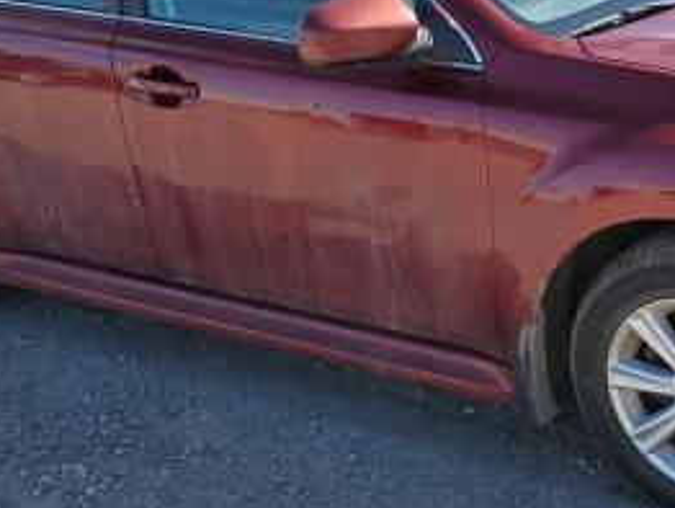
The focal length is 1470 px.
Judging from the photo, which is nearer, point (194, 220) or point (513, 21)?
point (513, 21)

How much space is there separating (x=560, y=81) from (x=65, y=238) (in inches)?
78.1

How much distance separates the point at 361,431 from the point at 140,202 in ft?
3.11

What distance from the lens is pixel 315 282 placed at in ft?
13.2

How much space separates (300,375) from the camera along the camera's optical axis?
4.58m

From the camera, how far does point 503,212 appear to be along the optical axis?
351 centimetres

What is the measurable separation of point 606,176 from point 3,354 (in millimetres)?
2530

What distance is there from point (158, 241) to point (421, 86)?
3.87ft

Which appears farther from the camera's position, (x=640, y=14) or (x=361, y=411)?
(x=361, y=411)

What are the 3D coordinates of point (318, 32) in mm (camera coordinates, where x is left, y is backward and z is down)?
(44, -3457, -520)

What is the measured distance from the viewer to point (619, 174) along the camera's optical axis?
3237 mm

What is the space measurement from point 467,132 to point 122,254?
148cm

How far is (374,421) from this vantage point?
167 inches

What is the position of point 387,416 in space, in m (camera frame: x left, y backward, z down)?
(-0.15, -4.25, 0.47)

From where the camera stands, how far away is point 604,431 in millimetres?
3565

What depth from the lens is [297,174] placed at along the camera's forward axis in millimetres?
3927

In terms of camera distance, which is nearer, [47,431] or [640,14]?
[640,14]

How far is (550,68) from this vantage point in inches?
134

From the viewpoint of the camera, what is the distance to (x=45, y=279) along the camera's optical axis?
16.0ft

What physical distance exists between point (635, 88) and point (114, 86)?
1.69m

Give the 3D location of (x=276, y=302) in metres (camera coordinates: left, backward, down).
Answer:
(0.17, -4.18, 0.14)
